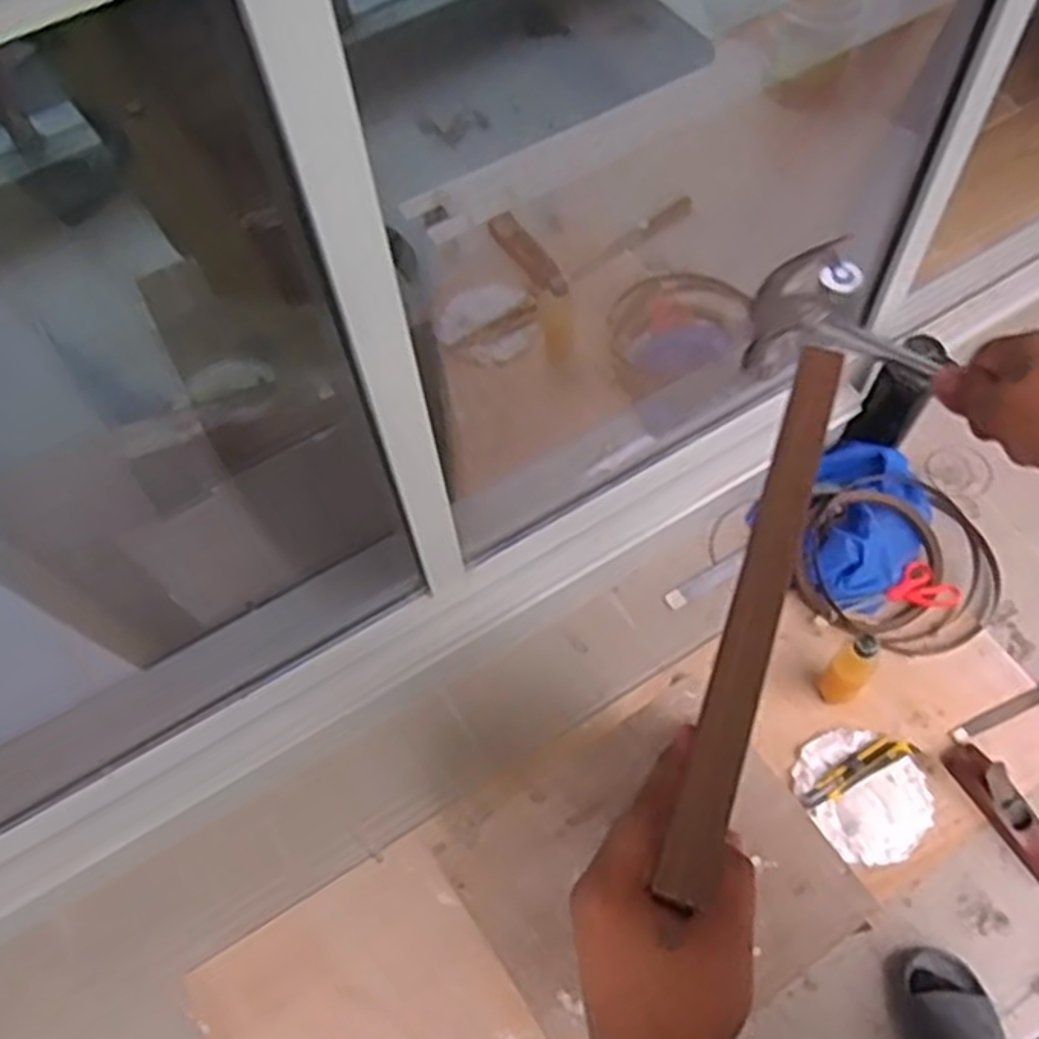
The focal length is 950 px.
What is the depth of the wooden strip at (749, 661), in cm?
42.2
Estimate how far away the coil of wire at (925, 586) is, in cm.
145.4
